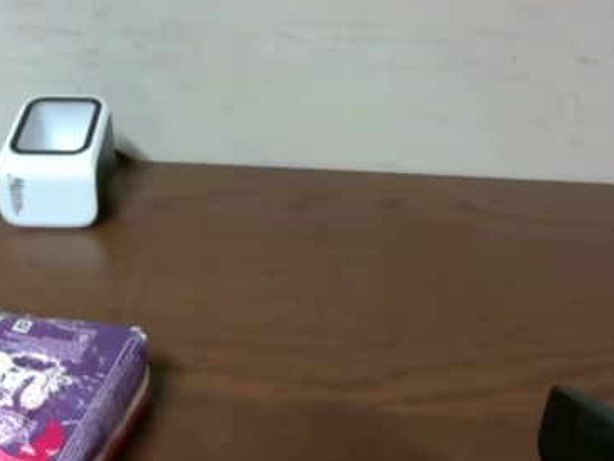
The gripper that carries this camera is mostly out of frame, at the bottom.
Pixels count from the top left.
> Tell me the along-axis distance from the gripper's tips to the purple box located at 52,372. Measure in millimetres. Digits only.
133
> Could you work out how far sideways the hand must move to line up with the purple box located at 52,372? Measure in millimetres. Digits only. Positive means right.
-95
